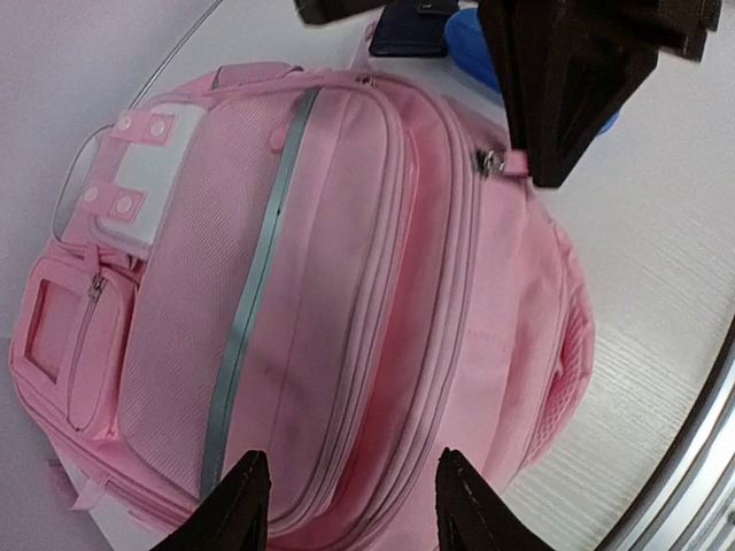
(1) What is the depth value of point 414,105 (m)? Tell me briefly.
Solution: Roughly 0.176 m.
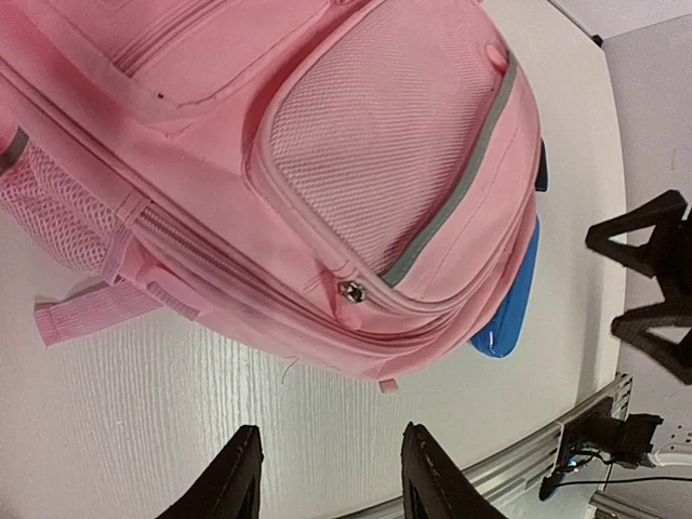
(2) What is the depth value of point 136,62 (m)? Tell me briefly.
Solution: Roughly 0.110 m.
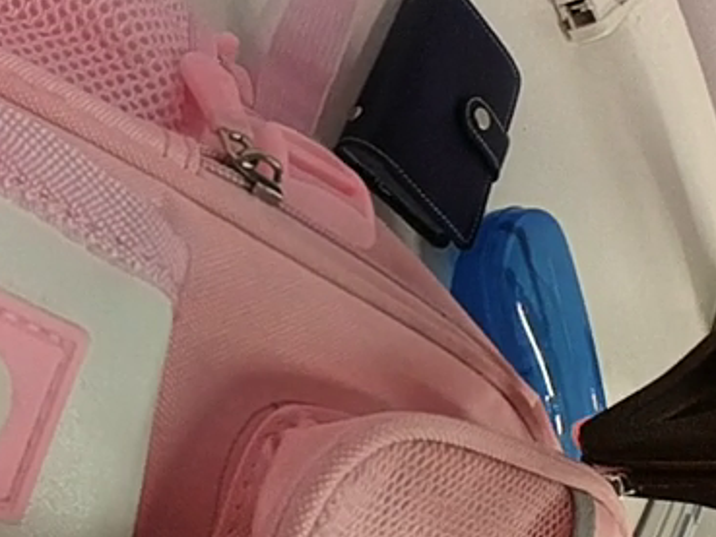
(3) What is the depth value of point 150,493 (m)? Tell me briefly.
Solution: Roughly 0.092 m.
